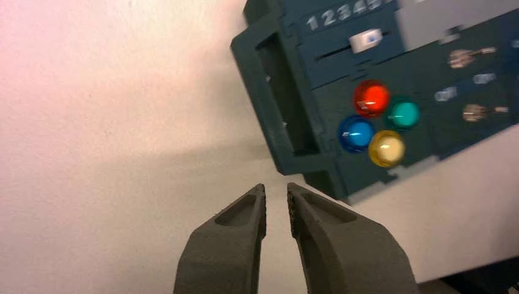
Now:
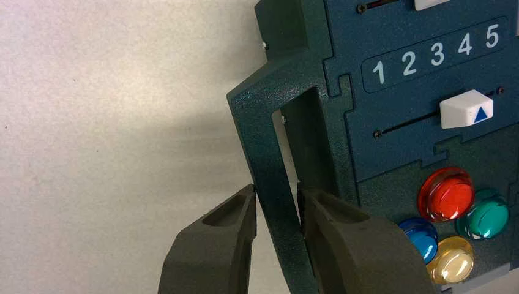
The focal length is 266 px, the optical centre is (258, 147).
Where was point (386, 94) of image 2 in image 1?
[318, 35]
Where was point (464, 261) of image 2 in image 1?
[398, 146]
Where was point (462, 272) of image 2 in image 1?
[399, 154]
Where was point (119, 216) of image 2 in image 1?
[158, 161]
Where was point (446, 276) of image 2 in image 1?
[387, 158]
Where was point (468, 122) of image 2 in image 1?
[364, 44]
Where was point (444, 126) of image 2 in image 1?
[354, 51]
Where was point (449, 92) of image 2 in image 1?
[354, 33]
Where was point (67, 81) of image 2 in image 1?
[126, 66]
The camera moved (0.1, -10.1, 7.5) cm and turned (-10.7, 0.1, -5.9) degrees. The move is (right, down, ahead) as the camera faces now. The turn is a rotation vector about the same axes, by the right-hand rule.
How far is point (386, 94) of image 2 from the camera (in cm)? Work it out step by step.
In image 1: (318, 35)
Lens distortion: small
Without the rotation = (318, 35) rotated by (10.7, -0.1, 5.9) degrees = (339, -21)
Shift in y = -21 - 94 = -115 px
Pixels from centre = -21 - 147 = -168 px
Depth = (focal length · move down - pixels from centre · move ahead) / shift = (266 · (-10.1) - (-168) · 7.5) / (-115) = (-2686.6 - (-1260)) / (-115) = -1426.6 / (-115) = 12.4 cm
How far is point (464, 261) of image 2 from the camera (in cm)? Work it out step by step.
In image 1: (398, 146)
Lens distortion: small
Without the rotation = (398, 146) rotated by (10.7, -0.1, 5.9) degrees = (401, 111)
Shift in y = 111 - 261 = -150 px
Pixels from centre = 111 - 147 = -36 px
Depth = (focal length · move down - pixels from centre · move ahead) / shift = (266 · (-10.1) - (-36) · 7.5) / (-150) = (-2686.6 - (-270)) / (-150) = -2416.6 / (-150) = 16.1 cm
